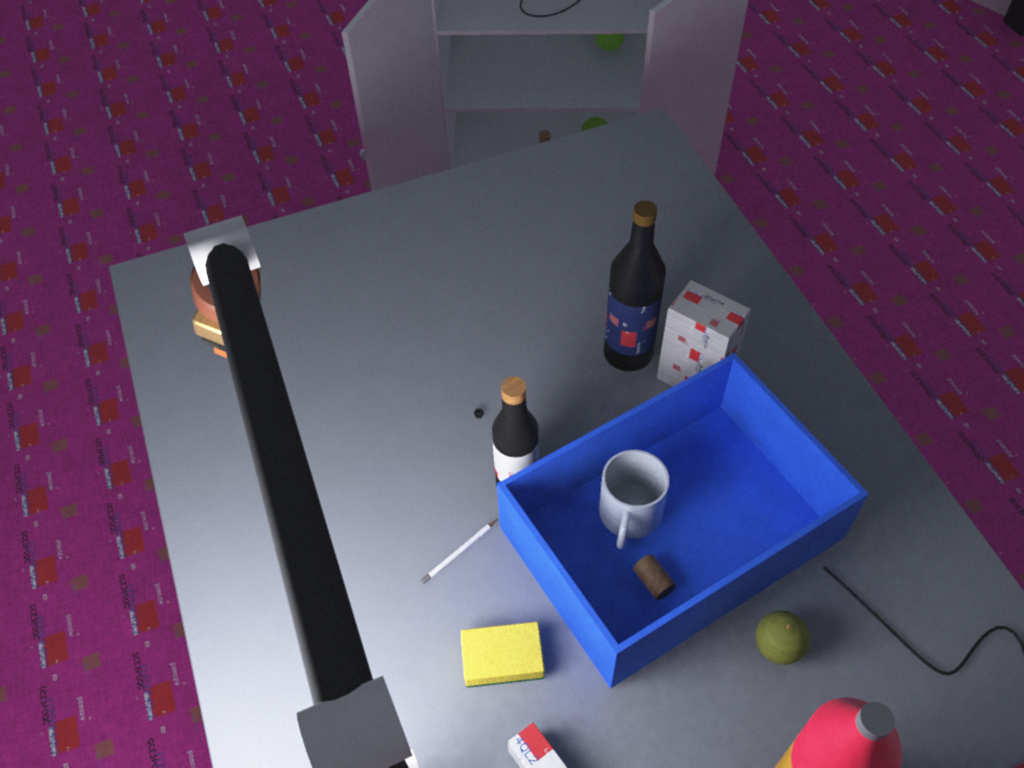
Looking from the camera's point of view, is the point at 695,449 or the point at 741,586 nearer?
the point at 741,586

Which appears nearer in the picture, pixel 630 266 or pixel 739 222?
pixel 630 266

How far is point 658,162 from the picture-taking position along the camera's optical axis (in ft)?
5.74

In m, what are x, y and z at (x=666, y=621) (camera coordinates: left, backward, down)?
(-0.177, -1.134, 0.272)

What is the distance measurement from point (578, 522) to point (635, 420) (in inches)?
6.27

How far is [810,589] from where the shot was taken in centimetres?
128.0

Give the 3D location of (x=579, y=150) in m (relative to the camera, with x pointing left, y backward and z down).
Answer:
(-0.121, -1.772, -0.418)

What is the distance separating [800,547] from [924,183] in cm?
190.5

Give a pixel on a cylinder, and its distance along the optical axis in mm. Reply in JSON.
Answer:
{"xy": [654, 577], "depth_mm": 1258}

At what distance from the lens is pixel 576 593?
1.16 meters

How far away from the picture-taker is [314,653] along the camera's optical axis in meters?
0.67

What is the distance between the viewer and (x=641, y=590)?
1281mm

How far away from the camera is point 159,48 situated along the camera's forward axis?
10.563 feet

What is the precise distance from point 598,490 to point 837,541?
1.059ft

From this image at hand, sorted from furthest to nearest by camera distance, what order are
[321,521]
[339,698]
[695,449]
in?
[695,449] → [321,521] → [339,698]

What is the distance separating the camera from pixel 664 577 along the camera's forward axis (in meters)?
1.26

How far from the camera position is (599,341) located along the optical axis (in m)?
1.52

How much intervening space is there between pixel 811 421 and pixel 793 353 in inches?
4.85
